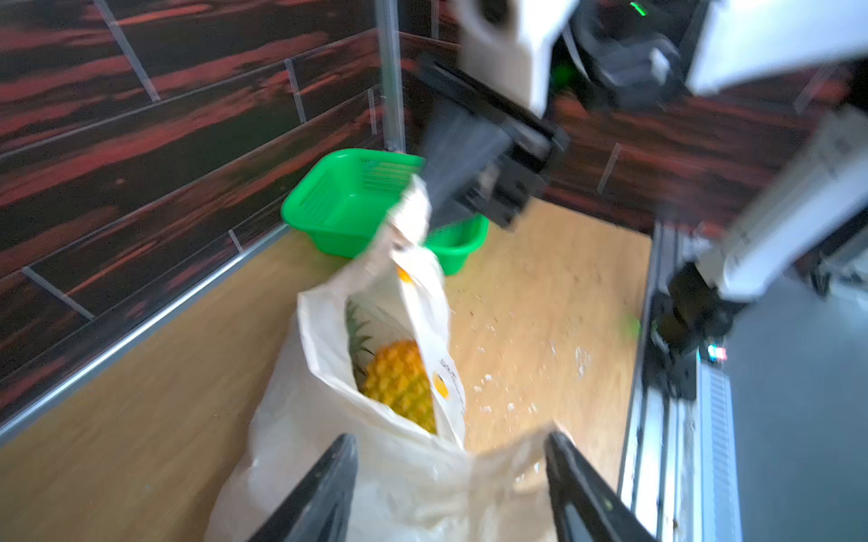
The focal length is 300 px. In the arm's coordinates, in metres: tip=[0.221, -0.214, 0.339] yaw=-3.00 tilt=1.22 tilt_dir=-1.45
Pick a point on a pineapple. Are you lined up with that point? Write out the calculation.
Pineapple: at (400, 380)
Spot straight below the gripper: below the picture
Error right in the picture: about -0.040 m
Error up in the picture: about 0.122 m
Picture right, in the arm's axes = (cos(yaw), sin(yaw)) = (cos(-3.00), sin(-3.00)) = (-0.990, -0.141)
Picture up, in the arm's axes = (-sin(yaw), cos(yaw)) = (0.141, -0.990)
Move = error right * picture right + error up * picture up = -0.040 * (-0.990, -0.141) + 0.122 * (0.141, -0.990) = (0.057, -0.115) m
Goal = tip + move = (0.221, -0.214) + (0.057, -0.115) = (0.278, -0.329) m
Distance to move = sqrt(0.057^2 + (-0.115)^2) = 0.128 m
Lined up (within 0.02 m)? 0.128 >= 0.02, so no
